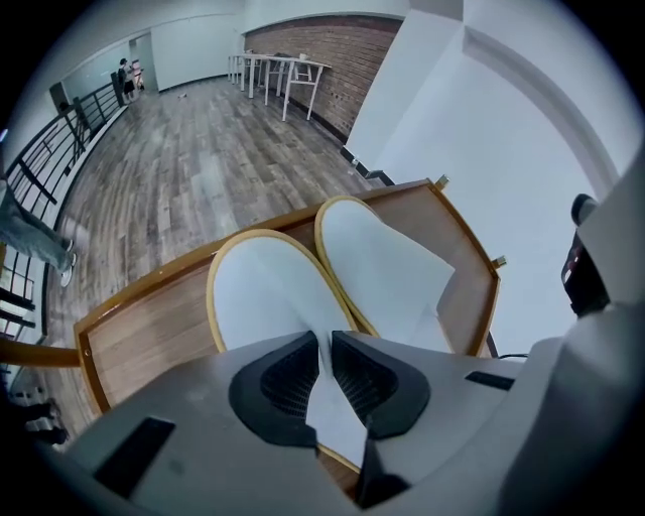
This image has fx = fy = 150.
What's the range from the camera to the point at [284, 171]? approximately 1.110 metres
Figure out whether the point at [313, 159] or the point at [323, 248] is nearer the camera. the point at [323, 248]
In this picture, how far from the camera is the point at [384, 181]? approximately 1.376 metres
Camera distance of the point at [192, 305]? approximately 0.099 metres
